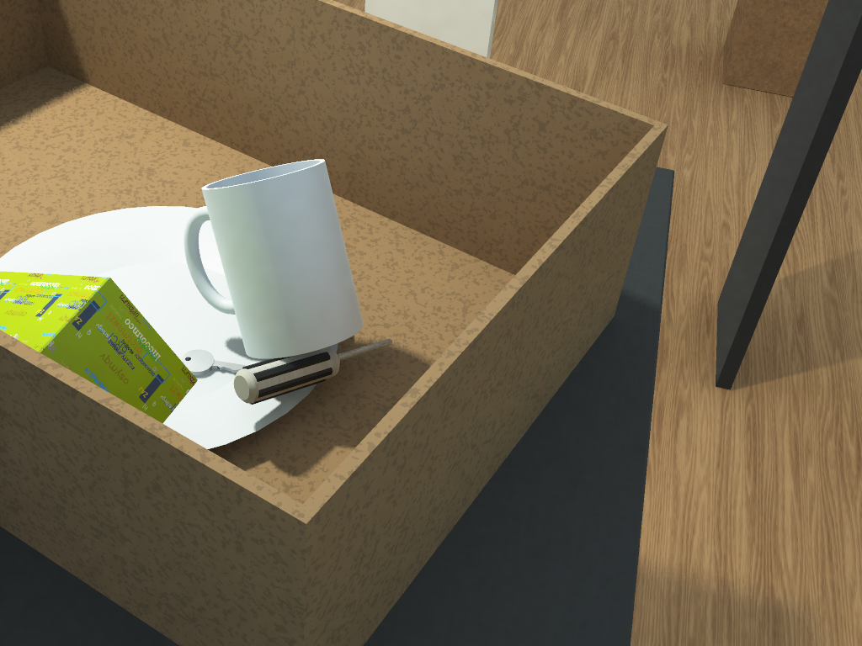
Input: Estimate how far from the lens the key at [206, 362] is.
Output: 70.6cm
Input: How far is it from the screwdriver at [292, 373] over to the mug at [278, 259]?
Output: 7.3cm
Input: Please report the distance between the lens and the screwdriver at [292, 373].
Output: 65.7cm
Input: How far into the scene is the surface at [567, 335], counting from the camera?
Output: 69.0cm
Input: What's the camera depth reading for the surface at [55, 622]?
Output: 56.4cm
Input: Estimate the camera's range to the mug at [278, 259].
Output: 64.0cm
